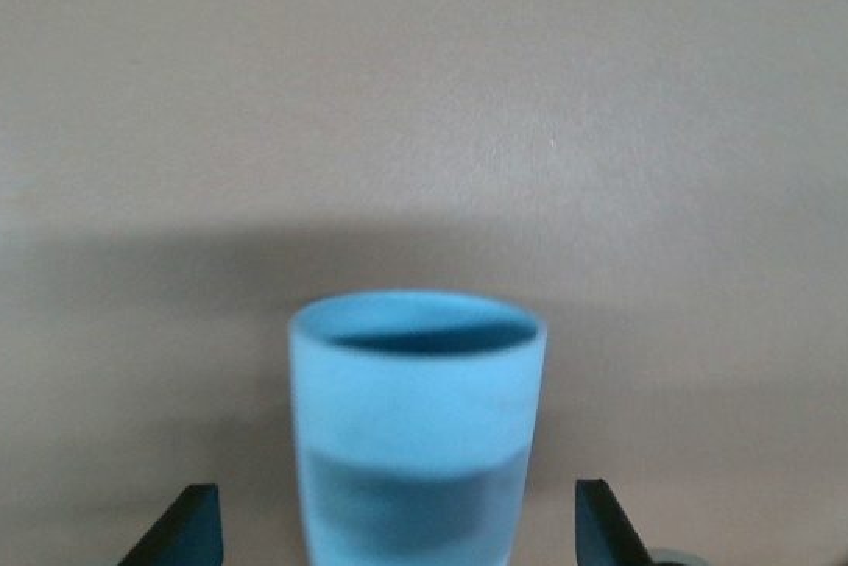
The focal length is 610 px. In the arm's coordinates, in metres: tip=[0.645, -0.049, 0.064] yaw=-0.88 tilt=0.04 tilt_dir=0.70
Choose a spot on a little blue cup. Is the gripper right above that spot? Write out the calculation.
Little blue cup: at (415, 381)
Where the gripper would land: (398, 493)
Error right in the image ≈ 0.005 m
Error up in the image ≈ 0.034 m
Image right, in the arm's axes = (cos(yaw), sin(yaw)) = (cos(-0.88), sin(-0.88)) = (0.637, -0.771)
Image up, in the arm's axes = (-sin(yaw), cos(yaw)) = (0.771, 0.637)
Move = error right × image right + error up × image up = 0.005 × (0.637, -0.771) + 0.034 × (0.771, 0.637) = (0.029, 0.018) m
Goal = tip + move = (0.645, -0.049) + (0.029, 0.018) = (0.674, -0.031) m
Distance to move = √(0.029² + 0.018²) = 0.034 m
Lined up (within 0.02 m)? 0.034 ≥ 0.02, so no
